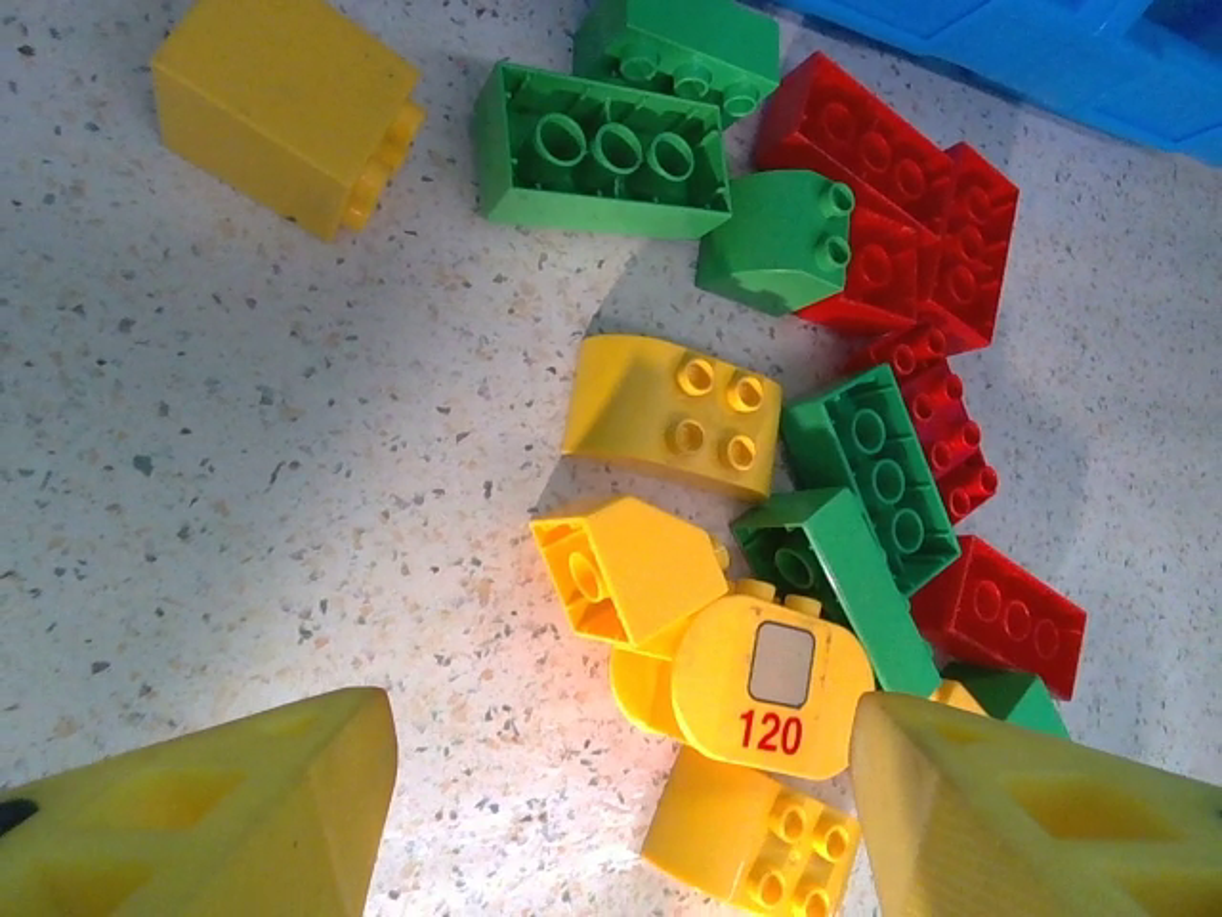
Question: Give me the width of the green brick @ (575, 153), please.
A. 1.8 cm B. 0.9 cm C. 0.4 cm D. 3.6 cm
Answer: D

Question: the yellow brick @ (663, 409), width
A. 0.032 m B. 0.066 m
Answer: A

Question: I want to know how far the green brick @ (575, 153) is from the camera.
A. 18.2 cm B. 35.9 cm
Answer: A

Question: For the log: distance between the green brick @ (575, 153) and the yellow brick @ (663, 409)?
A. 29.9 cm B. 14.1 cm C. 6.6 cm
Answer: C

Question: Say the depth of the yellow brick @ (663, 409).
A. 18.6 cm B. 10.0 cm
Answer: A

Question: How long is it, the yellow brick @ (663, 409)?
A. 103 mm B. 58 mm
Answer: B

